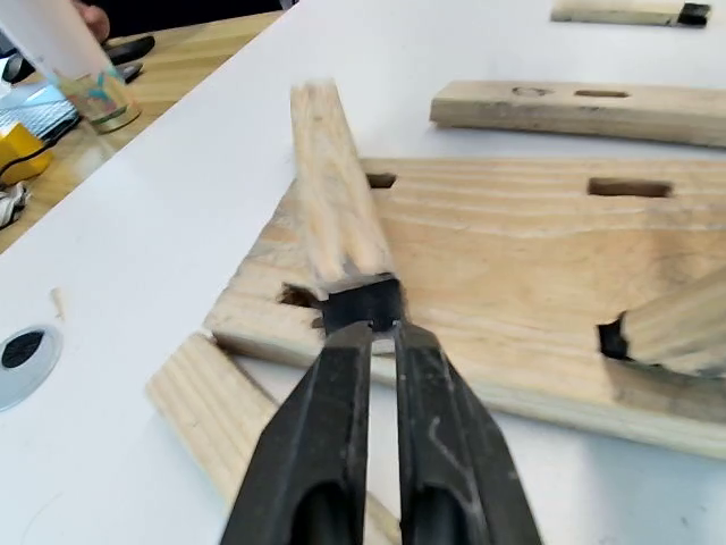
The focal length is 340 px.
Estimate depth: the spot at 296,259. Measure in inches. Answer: Roughly 7.1in
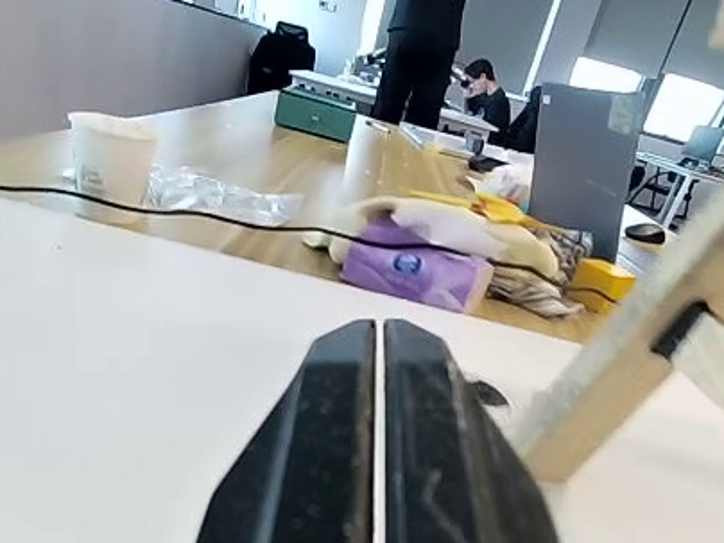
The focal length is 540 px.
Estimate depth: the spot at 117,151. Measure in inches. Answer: Roughly 19.9in
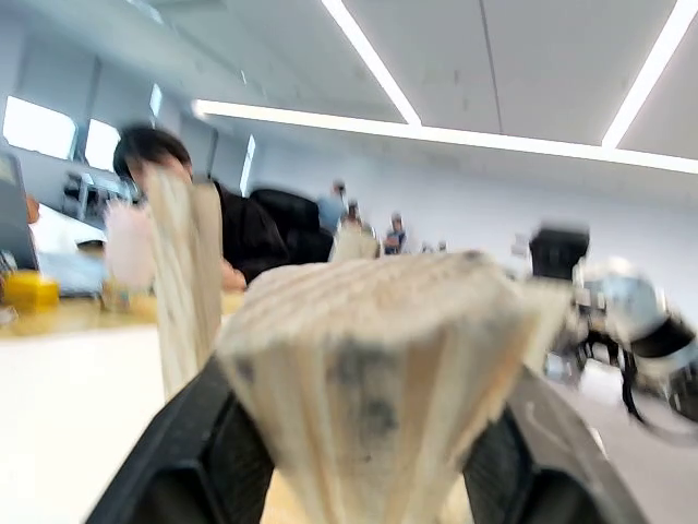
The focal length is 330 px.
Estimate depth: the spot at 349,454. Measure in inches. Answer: Roughly 2.6in
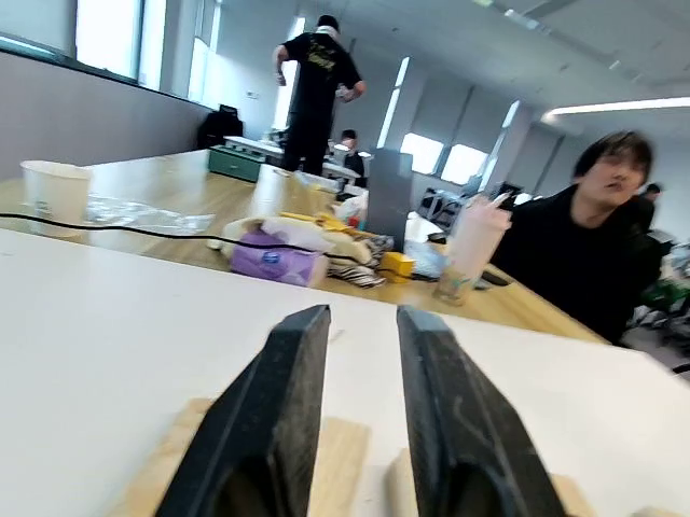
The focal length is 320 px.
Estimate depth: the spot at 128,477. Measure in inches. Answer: Roughly 6.8in
